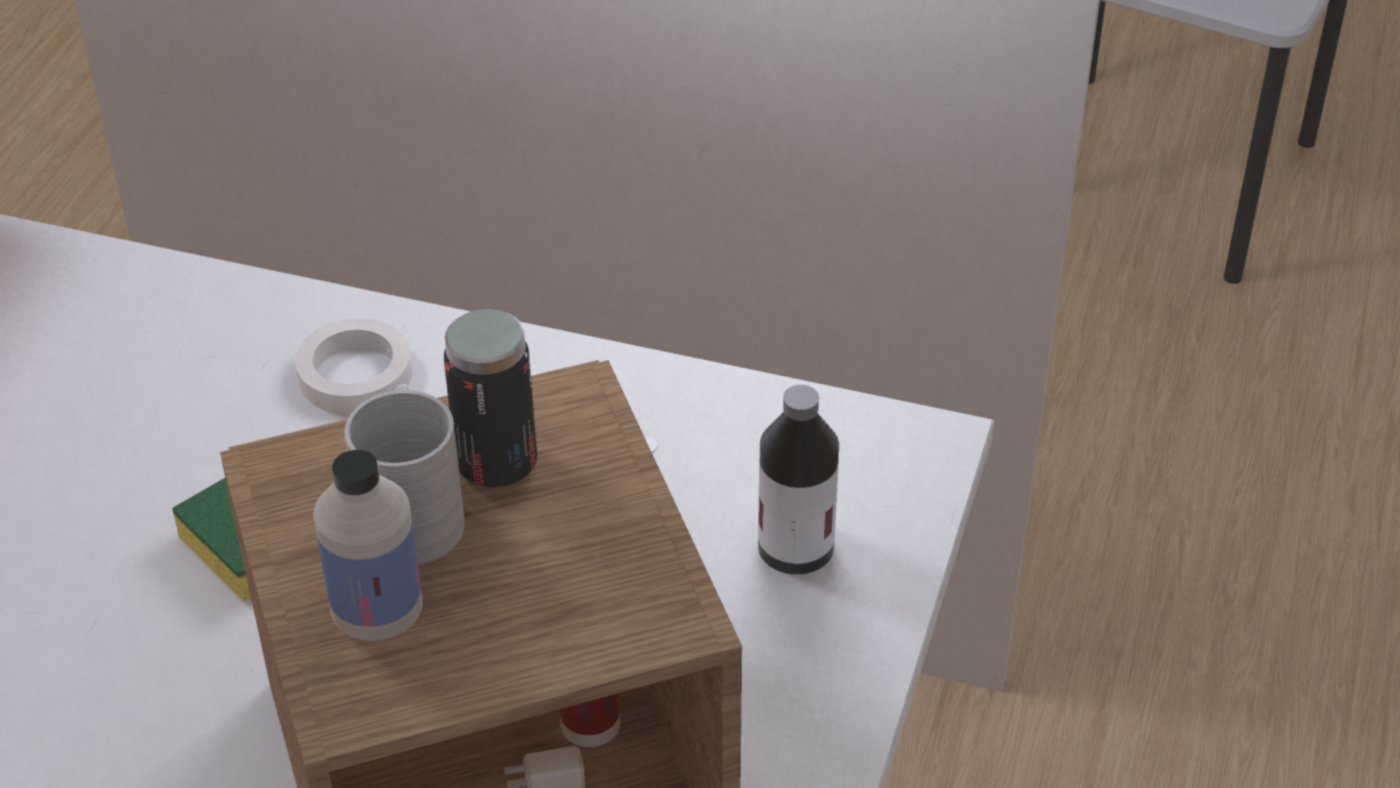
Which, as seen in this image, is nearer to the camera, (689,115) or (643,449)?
(643,449)

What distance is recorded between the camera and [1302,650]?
115.25 inches

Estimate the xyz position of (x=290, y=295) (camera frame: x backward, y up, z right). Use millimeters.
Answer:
(-2254, 98, -407)

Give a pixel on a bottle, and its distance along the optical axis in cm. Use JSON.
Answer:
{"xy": [367, 550], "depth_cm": 151.0}

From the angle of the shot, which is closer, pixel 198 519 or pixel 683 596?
pixel 683 596

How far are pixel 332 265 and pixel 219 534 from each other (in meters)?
0.80

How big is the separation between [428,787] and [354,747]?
30.6 cm

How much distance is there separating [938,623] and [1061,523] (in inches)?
13.57

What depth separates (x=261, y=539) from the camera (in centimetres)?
164.2

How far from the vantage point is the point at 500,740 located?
1836mm

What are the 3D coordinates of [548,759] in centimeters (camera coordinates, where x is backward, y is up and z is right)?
(-177.8, -28.6, -11.9)

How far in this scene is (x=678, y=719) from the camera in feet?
5.81

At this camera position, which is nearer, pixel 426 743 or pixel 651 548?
pixel 426 743

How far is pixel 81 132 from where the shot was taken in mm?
3738

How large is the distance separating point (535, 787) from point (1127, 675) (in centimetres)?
131.1

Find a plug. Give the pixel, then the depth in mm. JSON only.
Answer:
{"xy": [550, 769], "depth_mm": 1772}

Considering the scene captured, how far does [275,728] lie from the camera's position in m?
1.86

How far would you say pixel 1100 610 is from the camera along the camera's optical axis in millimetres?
2978

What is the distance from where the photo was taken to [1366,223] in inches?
139.79
